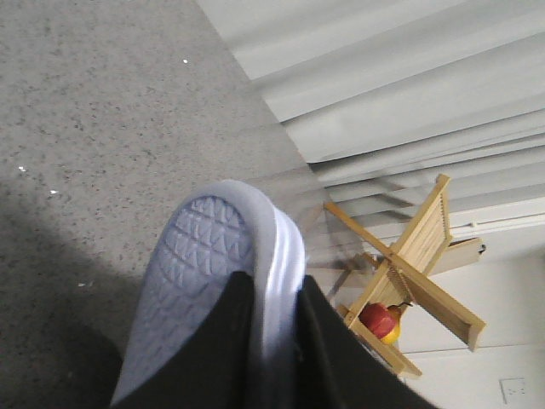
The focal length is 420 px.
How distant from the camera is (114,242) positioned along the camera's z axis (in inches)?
11.93

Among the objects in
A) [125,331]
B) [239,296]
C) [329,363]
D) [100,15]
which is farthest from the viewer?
[100,15]

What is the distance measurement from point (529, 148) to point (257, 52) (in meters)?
0.68

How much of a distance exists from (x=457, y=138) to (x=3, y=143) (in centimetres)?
82.1

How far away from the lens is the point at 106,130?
317 millimetres

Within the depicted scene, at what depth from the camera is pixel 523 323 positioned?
5.226 ft

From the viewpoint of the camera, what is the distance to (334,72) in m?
0.66

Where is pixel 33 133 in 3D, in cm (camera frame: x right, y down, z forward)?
(-14.5, -3.3, 25.6)

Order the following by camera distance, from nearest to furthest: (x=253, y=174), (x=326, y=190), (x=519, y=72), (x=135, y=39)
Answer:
1. (x=135, y=39)
2. (x=253, y=174)
3. (x=519, y=72)
4. (x=326, y=190)

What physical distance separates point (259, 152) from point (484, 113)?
0.44 meters

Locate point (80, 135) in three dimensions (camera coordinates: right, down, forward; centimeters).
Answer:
(-13.3, -3.6, 29.2)

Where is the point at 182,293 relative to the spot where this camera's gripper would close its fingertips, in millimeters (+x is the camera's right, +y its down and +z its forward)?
(-28, 0, 15)

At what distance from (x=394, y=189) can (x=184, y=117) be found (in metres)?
0.76

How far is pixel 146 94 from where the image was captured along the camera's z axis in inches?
14.80

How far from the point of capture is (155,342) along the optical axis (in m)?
0.14

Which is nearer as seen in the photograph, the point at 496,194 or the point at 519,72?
the point at 519,72

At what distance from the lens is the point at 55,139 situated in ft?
0.89

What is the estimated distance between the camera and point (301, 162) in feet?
2.79

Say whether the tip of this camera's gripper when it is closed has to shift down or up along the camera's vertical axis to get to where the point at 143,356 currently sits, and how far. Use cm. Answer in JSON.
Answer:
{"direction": "down", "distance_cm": 2.2}

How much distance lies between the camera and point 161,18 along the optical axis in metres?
0.43

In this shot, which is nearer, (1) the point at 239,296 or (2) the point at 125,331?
(1) the point at 239,296

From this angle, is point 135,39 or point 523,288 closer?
point 135,39

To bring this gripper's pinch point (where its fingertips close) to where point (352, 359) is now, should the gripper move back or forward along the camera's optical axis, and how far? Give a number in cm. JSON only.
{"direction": "back", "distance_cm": 4.1}

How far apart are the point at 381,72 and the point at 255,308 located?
0.61 meters

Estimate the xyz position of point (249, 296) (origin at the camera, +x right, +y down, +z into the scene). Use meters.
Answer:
(-0.005, 0.026, 0.099)

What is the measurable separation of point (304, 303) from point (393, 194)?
1045mm

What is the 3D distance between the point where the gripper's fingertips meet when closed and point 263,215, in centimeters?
2.5
